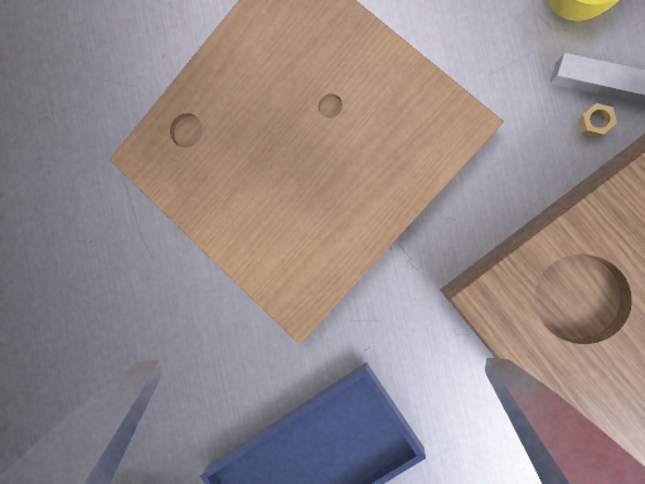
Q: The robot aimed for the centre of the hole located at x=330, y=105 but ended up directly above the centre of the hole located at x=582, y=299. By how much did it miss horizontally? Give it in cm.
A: 14
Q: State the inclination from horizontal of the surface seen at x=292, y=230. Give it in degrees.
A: 0
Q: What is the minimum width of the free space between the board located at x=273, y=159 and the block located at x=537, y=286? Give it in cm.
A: 3
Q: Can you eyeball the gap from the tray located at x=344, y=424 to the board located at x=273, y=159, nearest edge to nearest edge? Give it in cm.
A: 3
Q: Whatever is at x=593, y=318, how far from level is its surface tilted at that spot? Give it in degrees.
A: 0
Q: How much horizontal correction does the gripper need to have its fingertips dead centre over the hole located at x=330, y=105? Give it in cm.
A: 10
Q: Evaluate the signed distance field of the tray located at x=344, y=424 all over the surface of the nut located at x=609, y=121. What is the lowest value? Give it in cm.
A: 15
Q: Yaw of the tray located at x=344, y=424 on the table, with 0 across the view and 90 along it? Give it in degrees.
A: 35
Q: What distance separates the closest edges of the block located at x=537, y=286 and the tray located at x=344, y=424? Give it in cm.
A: 5
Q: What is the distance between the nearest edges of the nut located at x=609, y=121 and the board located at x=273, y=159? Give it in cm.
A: 4
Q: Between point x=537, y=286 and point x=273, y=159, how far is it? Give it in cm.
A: 13
